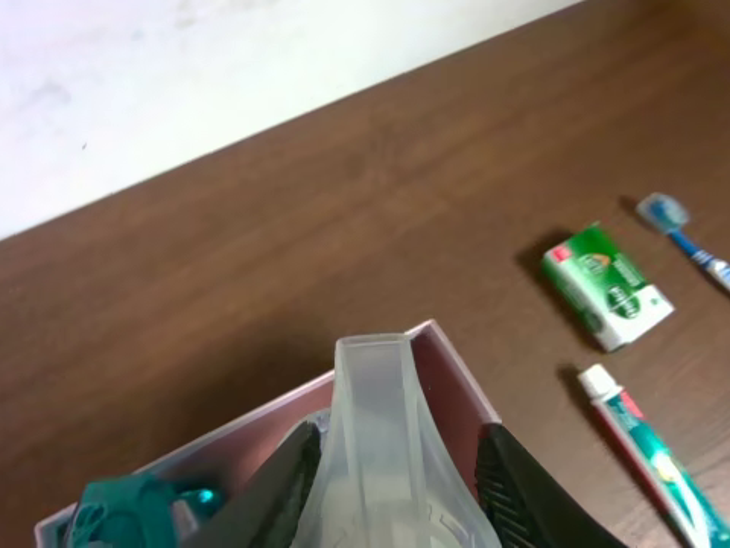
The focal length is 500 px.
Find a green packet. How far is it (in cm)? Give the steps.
Pixel: (619, 303)
Edge pixels: (566, 241), (643, 333)
Size in pixels = sqrt((643 - 566)^2 + (333 - 241)^2) = 120 px
Real size ≈ 8.6 cm
Distance = focal length * real size / size in pixels = 500 * 8.6 / 120 = 35.8 cm
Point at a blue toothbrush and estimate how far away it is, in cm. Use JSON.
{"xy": [663, 212], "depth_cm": 41.8}
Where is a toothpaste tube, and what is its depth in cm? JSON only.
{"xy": [656, 466], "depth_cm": 31.6}
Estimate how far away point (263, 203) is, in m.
0.39
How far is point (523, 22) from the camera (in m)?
0.55
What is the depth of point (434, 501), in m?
0.08
